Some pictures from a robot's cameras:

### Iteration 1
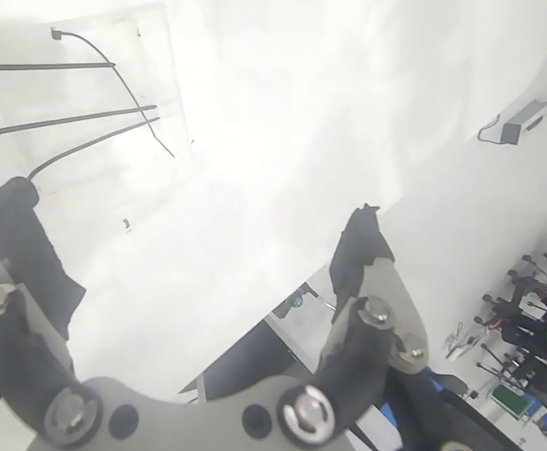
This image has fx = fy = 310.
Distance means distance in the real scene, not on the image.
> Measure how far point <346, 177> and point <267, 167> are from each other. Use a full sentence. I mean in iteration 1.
The Euclidean distance from point <346, 177> to point <267, 167> measures 10.2 centimeters.

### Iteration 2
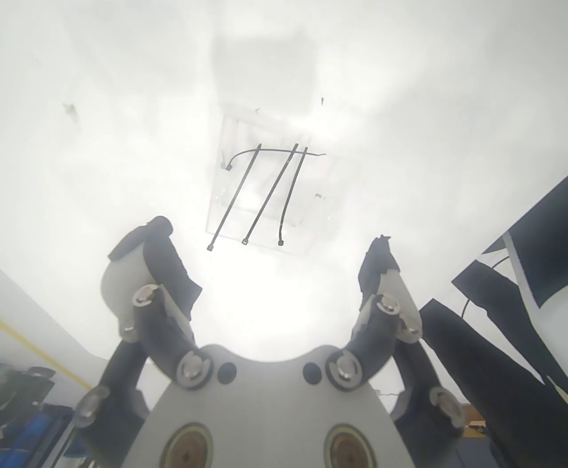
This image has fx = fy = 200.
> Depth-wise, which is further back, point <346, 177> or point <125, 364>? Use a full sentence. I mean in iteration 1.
Of the pair point <346, 177> and point <125, 364>, the one farther out is point <346, 177>.
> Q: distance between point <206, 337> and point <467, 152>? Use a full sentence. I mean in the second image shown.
The distance separating point <206, 337> and point <467, 152> is roughly 45.3 centimeters.

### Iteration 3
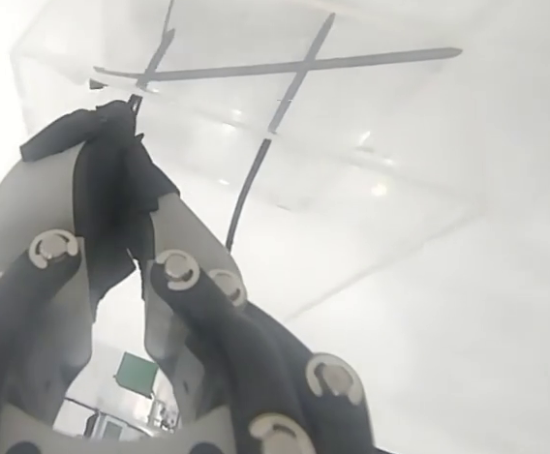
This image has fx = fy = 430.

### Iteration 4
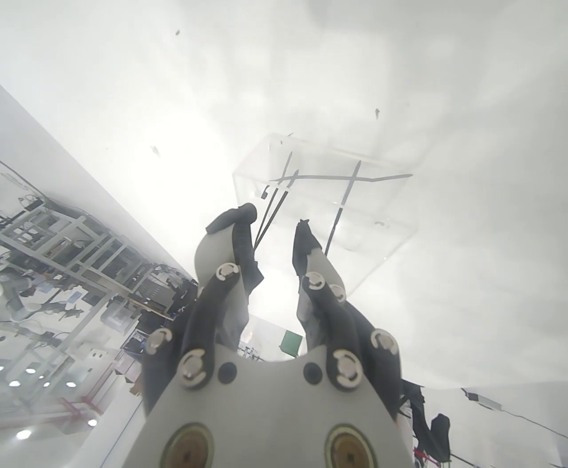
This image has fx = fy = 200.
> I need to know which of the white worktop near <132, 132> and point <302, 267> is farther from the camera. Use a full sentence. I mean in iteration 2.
Between the white worktop near <132, 132> and point <302, 267>, the more distant from the lens is point <302, 267>.
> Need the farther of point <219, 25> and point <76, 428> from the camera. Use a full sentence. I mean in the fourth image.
Of point <219, 25> and point <76, 428>, the one sitting further away is point <76, 428>.
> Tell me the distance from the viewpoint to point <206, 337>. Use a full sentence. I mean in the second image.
Looking through the camera, point <206, 337> is about 38.3 centimeters away.
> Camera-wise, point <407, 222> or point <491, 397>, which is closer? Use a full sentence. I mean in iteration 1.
Of point <491, 397> and point <407, 222>, the one nearer the lens is point <407, 222>.
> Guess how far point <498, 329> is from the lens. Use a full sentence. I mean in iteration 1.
Point <498, 329> sits 423.9 centimeters from the camera.
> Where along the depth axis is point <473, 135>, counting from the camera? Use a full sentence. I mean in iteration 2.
The estimated depth of point <473, 135> from the camera is 15.5 centimeters.
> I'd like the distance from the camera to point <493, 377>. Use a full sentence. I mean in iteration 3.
The camera sees point <493, 377> at a depth of 29.7 centimeters.
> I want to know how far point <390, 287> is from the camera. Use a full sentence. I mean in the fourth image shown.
Point <390, 287> sits 20.3 centimeters from the camera.
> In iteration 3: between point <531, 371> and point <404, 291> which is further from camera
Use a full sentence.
Of point <531, 371> and point <404, 291>, the one farther from the camera is point <531, 371>.
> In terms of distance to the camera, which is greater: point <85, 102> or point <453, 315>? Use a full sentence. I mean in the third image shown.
Of point <85, 102> and point <453, 315>, the camera is farther from point <453, 315>.
